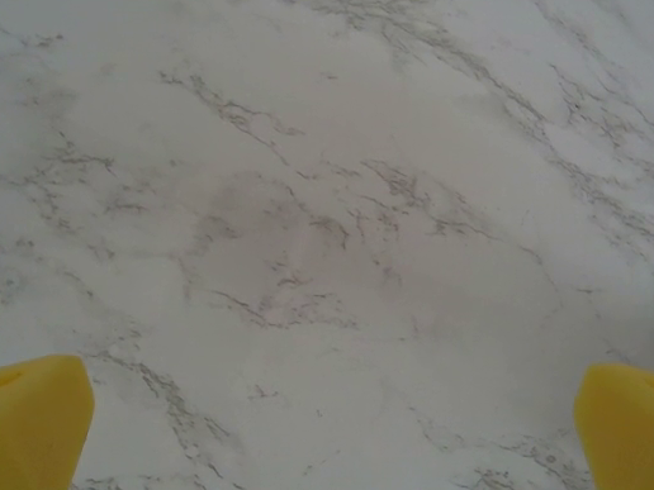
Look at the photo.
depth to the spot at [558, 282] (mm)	317
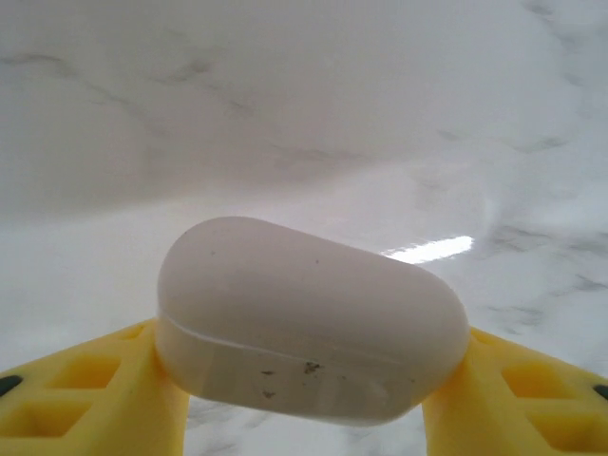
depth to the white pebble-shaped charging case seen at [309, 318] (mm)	64
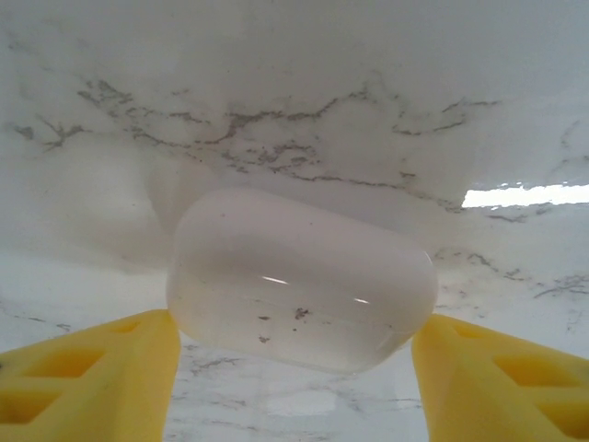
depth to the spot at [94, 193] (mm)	84
